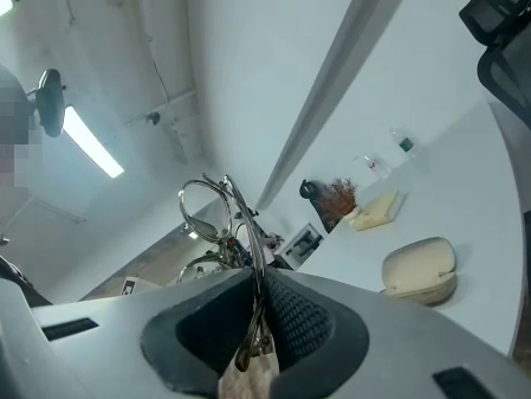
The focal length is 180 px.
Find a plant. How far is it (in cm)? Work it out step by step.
Position in the image: (338, 198)
Opposite edges: (325, 213), (354, 184)
Apparent span = √((354 - 325)² + (213 - 184)²) = 41 px
Physical span ≈ 20.2 cm
Distance from the camera = focal length · physical span / apparent span = 180 · 20.2 / 41 = 88.7 cm
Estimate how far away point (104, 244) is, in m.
2.535
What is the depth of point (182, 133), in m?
2.700
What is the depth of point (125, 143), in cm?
217.6
